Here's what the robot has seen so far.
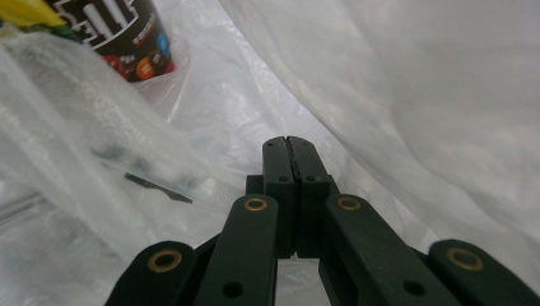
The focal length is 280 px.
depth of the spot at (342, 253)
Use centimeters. Approx. 6.1 cm
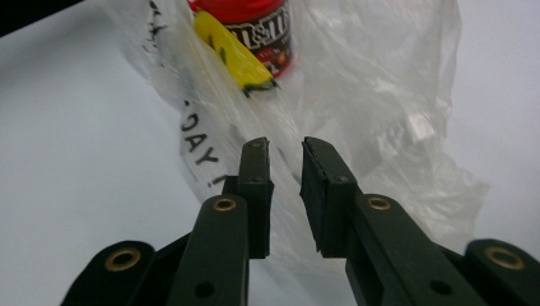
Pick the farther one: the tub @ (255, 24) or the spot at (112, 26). The spot at (112, 26)
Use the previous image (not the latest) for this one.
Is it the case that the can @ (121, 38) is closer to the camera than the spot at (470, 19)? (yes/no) Yes
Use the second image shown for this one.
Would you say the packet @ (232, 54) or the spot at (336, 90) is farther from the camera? The spot at (336, 90)
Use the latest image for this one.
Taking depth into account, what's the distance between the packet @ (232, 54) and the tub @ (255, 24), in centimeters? Approx. 3.1 cm
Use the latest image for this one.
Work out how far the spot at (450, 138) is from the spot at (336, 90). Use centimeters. Approx. 8.2 cm
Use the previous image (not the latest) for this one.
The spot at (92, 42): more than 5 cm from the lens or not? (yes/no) Yes
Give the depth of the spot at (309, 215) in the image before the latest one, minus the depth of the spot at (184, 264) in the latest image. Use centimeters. 2.5 cm
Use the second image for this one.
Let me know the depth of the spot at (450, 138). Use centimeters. Approx. 18.1 cm
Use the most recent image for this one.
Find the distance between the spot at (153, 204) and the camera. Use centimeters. Approx. 18.6 cm
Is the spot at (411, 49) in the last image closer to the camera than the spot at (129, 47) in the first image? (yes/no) No
